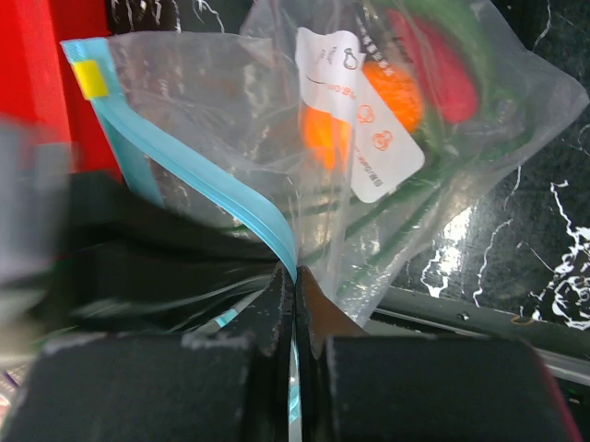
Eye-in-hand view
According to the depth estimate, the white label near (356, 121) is 29.7 cm from the camera.
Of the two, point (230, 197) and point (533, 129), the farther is point (533, 129).
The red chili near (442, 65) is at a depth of 27.1 cm.
